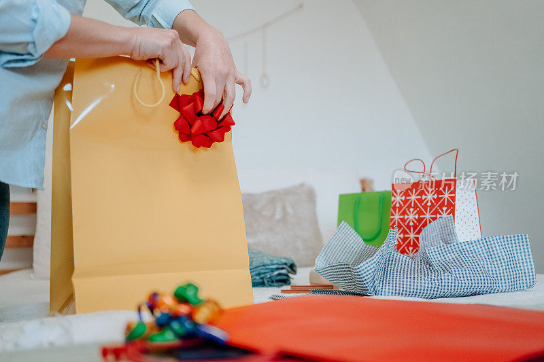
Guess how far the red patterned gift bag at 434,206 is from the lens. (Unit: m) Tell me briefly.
1.61 meters or so.
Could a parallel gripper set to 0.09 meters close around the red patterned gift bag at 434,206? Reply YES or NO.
NO
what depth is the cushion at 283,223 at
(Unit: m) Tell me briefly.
Roughly 2.19 meters.
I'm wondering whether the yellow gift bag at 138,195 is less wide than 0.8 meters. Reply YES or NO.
YES
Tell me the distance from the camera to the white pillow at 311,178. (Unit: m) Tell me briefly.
2.45 meters or so.
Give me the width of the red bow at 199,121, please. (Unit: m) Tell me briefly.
Probably around 0.11 meters.
